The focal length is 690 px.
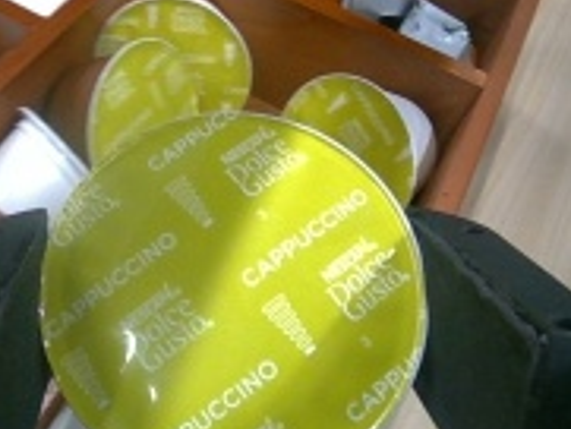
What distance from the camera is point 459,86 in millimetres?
232

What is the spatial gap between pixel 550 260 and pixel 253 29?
0.134 meters

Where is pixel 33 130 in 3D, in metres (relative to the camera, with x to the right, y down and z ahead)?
(-0.068, -0.023, 0.176)

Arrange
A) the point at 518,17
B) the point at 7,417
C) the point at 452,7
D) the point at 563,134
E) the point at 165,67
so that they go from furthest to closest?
the point at 563,134 → the point at 452,7 → the point at 518,17 → the point at 165,67 → the point at 7,417

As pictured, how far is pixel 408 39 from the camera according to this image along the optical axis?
234 millimetres

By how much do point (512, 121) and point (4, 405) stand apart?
27.0 centimetres

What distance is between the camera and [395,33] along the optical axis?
234 millimetres

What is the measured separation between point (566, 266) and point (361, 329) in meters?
0.203

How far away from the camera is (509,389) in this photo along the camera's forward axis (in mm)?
77

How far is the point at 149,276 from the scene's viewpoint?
0.080 m

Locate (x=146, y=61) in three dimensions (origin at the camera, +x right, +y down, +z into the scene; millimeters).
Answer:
(-42, -46, 202)

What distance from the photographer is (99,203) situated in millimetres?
82

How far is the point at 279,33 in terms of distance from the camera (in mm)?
242

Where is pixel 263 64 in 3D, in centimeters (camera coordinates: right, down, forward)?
(-0.9, -5.5, 25.4)

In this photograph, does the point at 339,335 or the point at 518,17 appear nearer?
the point at 339,335

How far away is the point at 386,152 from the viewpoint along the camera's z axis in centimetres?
21.7

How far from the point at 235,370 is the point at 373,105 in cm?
15.0

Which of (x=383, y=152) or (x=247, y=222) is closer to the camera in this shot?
(x=247, y=222)

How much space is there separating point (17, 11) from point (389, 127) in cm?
12.0

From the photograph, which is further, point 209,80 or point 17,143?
point 209,80

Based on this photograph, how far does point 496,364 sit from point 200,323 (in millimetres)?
33

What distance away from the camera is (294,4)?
9.15 inches

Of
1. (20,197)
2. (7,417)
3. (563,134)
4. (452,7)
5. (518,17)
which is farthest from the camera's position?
(563,134)
